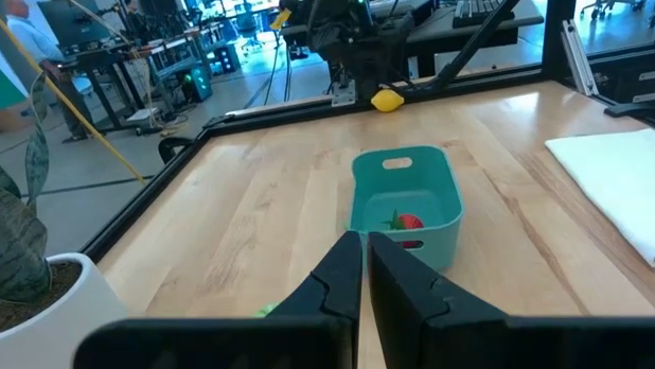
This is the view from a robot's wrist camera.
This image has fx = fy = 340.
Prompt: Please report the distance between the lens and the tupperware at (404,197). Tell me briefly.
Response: About 409 mm from the camera.

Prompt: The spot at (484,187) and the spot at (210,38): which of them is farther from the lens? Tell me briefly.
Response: Probably the spot at (210,38).

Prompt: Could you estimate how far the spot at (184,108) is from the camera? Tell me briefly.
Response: Close to 4569 mm.

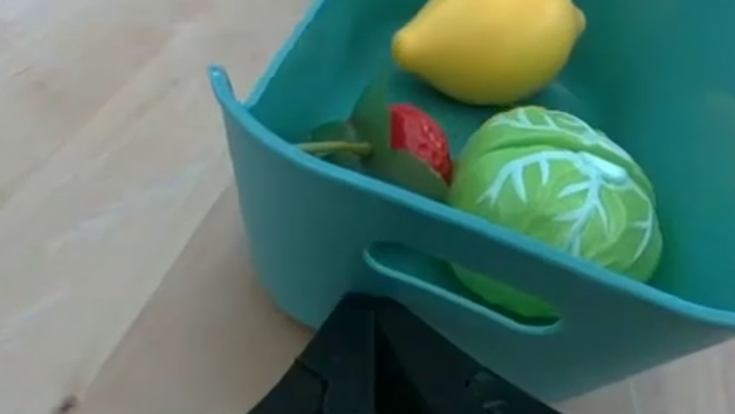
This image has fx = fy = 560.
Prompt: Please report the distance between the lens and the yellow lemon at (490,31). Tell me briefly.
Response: About 168 mm from the camera.

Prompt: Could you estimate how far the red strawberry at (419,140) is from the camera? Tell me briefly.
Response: Close to 135 mm.

